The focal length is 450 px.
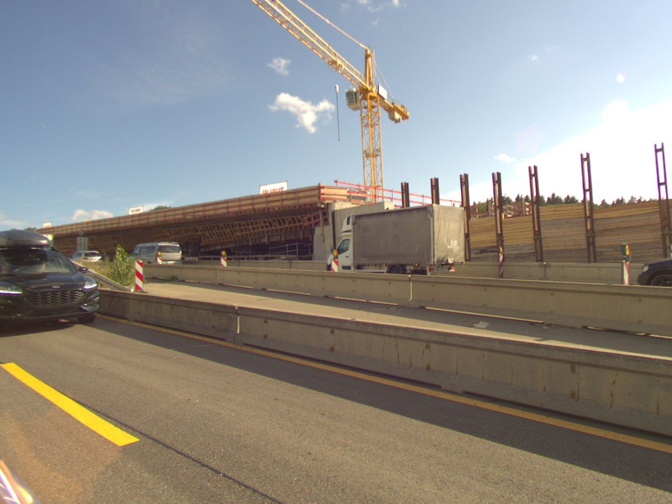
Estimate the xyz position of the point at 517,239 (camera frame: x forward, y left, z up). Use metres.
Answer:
(23.67, -9.75, 0.68)

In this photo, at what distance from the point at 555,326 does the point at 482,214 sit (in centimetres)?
1152

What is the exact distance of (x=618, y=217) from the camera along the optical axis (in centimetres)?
2054

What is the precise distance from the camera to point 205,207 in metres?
42.7

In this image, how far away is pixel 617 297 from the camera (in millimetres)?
7470

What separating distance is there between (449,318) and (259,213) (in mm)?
30062

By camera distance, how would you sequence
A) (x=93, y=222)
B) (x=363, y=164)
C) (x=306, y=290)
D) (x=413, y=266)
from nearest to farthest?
1. (x=306, y=290)
2. (x=413, y=266)
3. (x=93, y=222)
4. (x=363, y=164)

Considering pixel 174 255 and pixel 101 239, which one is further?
pixel 101 239

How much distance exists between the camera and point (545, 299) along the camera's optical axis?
8.53 meters

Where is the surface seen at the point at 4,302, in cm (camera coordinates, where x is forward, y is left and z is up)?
(899, 639, -95)

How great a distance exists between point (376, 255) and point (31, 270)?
13.4 meters

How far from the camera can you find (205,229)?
4628 centimetres

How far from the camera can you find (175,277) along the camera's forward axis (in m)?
23.9

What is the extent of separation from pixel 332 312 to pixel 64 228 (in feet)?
220

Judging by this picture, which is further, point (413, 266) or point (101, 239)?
point (101, 239)

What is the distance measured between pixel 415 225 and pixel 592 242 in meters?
9.29

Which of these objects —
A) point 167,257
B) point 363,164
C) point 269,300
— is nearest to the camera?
point 269,300

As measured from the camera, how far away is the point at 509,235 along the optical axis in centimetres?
2394

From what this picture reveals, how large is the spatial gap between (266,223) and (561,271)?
28.8 meters

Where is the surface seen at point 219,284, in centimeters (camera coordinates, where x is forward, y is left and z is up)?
(2033, 517, -139)

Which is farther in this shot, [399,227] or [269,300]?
[399,227]

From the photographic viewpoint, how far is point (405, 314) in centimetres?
1031

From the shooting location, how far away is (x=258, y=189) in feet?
124
